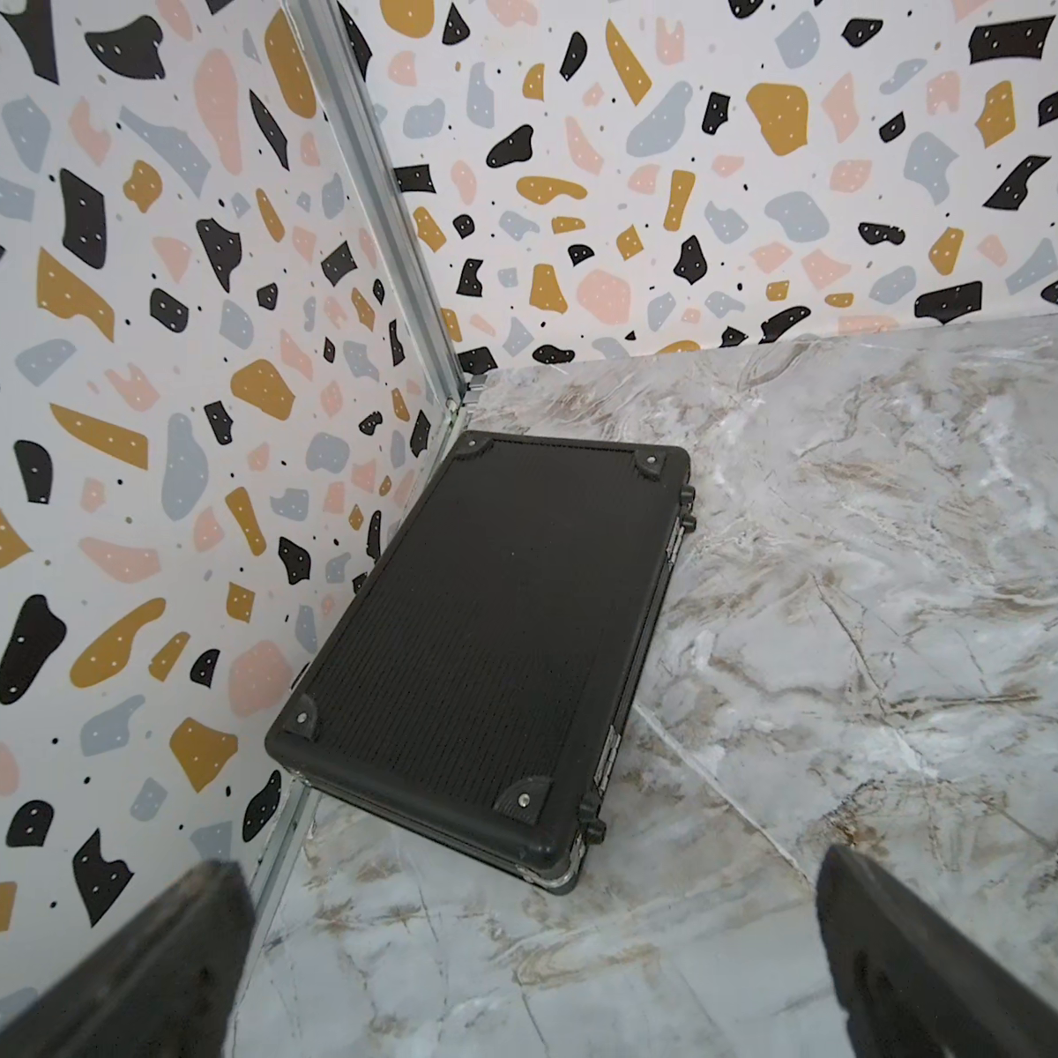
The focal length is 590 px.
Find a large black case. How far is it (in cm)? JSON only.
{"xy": [452, 718], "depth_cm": 34.6}
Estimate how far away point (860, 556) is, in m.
0.422
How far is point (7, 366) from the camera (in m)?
0.286
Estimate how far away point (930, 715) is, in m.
0.345
